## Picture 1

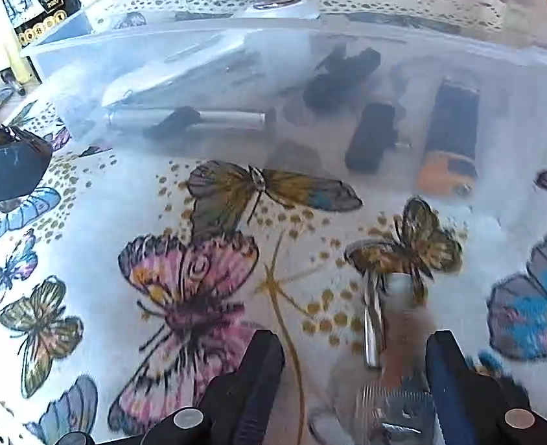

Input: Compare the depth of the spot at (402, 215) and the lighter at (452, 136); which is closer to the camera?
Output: The lighter at (452, 136).
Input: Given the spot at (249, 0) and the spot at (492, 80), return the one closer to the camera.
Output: The spot at (492, 80).
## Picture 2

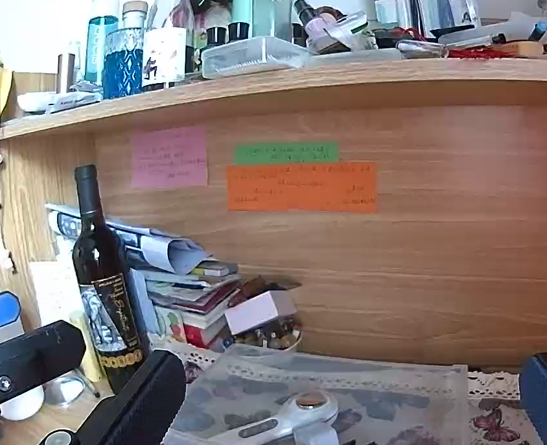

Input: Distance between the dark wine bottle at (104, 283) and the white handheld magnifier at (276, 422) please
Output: 24.6 cm.
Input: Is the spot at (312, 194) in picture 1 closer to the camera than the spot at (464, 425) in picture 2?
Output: Yes.
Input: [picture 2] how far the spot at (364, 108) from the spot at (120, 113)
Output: 28.0 cm.
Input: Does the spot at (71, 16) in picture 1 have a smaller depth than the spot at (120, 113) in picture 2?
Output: Yes.
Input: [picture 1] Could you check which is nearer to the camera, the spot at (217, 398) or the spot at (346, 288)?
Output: The spot at (217, 398).
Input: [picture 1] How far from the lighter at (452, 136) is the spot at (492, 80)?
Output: 2.8 cm.
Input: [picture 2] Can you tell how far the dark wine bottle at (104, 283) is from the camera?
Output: 43.6 cm.
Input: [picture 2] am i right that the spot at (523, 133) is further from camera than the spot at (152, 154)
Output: No.
